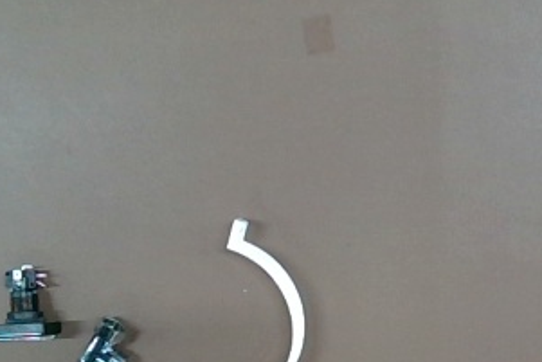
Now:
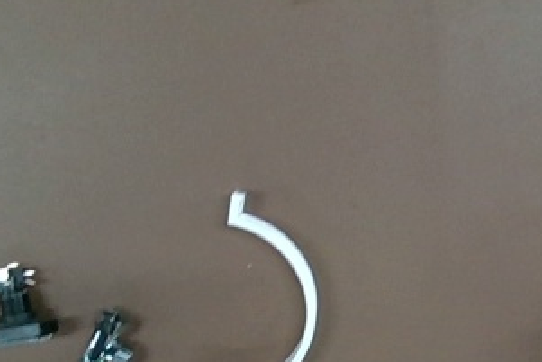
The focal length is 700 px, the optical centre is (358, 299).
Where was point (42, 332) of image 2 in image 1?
[45, 331]
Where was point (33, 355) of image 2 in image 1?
[34, 353]
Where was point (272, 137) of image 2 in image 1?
[278, 173]
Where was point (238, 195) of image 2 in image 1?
[240, 223]
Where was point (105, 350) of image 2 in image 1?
[101, 355]
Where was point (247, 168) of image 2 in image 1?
[251, 199]
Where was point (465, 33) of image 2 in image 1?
[467, 93]
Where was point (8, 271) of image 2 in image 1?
[22, 271]
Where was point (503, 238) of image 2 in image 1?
[488, 290]
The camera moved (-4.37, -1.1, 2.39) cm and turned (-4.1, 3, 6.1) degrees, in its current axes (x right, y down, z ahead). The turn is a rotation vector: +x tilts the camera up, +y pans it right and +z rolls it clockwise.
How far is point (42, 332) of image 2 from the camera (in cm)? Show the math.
Same point in image 1: (45, 331)
Lens distortion: small
Corrected for the turn = (45, 331) rotated by (4.1, -3, -6.1) degrees = (3, 317)
Disparity in x = 3 - 42 = -39 px
Pixels from centre = 3 - 358 = -355 px
Depth = (focal length * move right - pixels from centre * move ahead) / disparity = (700 * (-4.37) - (-355) * 2.39) / (-39) = (-3059 - (-848.45)) / (-39) = -2210.55 / (-39) = 56.7 cm
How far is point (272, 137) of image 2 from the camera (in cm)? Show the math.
Same point in image 1: (278, 173)
Lens distortion: small
Corrected for the turn = (278, 173) rotated by (4.1, -3, -6.1) degrees = (223, 131)
Disparity in x = 223 - 272 = -49 px
Pixels from centre = 223 - 358 = -135 px
Depth = (focal length * move right - pixels from centre * move ahead) / disparity = (700 * (-4.37) - (-135) * 2.39) / (-49) = (-3059 - (-322.65)) / (-49) = -2736.35 / (-49) = 55.8 cm
